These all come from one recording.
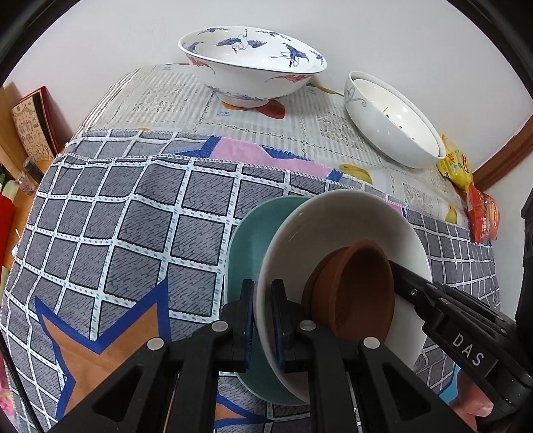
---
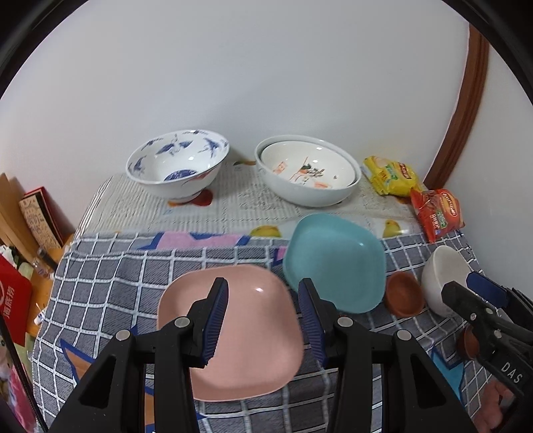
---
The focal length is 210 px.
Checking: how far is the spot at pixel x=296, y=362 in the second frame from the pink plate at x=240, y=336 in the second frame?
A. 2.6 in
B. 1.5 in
A
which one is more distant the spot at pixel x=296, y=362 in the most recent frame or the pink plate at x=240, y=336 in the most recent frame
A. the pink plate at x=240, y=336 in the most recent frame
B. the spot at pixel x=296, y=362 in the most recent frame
A
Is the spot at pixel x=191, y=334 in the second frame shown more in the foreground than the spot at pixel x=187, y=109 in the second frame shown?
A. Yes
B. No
A
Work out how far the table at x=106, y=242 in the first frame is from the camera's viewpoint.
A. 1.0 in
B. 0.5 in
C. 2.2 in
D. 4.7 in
D
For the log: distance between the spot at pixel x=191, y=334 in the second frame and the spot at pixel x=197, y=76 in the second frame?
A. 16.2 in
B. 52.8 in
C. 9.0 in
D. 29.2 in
A
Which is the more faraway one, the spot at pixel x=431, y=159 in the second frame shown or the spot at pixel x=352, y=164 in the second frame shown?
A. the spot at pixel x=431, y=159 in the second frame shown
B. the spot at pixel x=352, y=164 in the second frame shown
A
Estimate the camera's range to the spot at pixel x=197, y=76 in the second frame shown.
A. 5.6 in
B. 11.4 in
B
